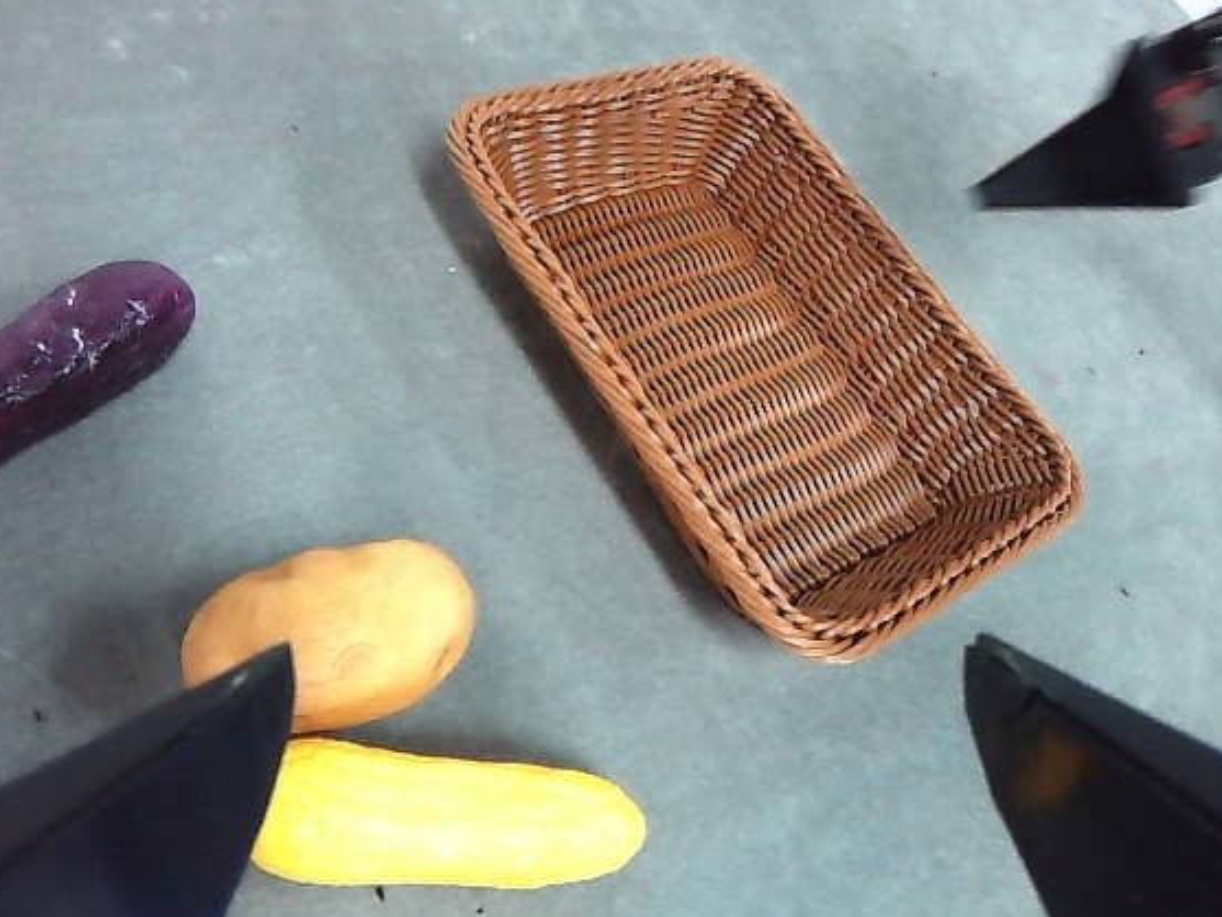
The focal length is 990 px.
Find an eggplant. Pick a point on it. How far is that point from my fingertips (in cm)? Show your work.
Where the fingertips would meet: pixel (633, 672), depth ~ 13.3 cm
Eggplant: pixel (44, 371), depth ~ 35.1 cm
Ahead = object depth - fingertip depth = 35.1 - 13.3 = 21.8 cm
Right of the fingertips ~ -20.6 cm
Down from the fingertips ~ -6.2 cm
Straight-line distance = sqrt(ahead**2 + right**2 + down**2) = sqrt(21.8**2 + (-20.6)**2 + (-6.2)**2) = 30.6 cm
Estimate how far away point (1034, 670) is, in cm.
11.8
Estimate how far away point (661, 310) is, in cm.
49.7
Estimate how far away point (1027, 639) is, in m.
0.478
